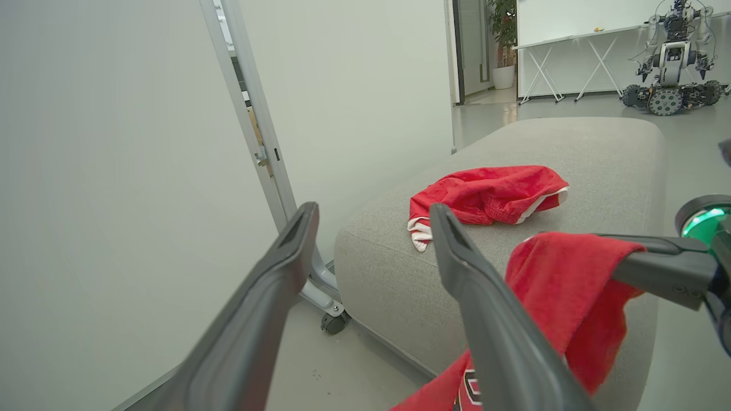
Q: From where the camera sits, does the surface at (x=569, y=136) lie nearer than the surface at (x=602, y=152)? Yes or no?
A: No.
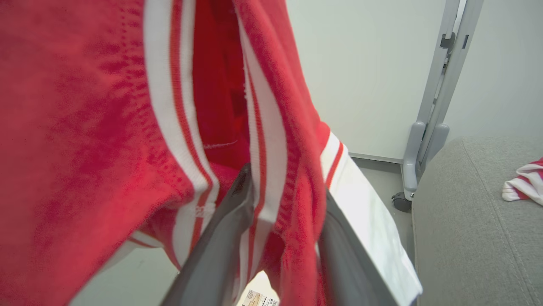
Q: From where the camera sits, does the surface at (x=452, y=13) lie nearer than the surface at (x=473, y=205)? Yes or no?
A: No.
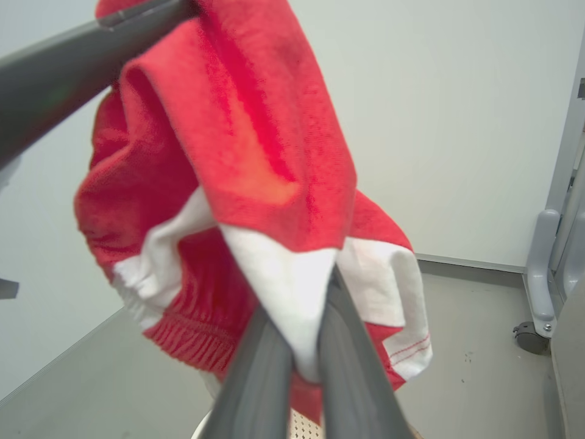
Q: From where the camera sits, does the surface at (x=344, y=155) lie nearer than the surface at (x=486, y=211)? Yes or no?
A: Yes.
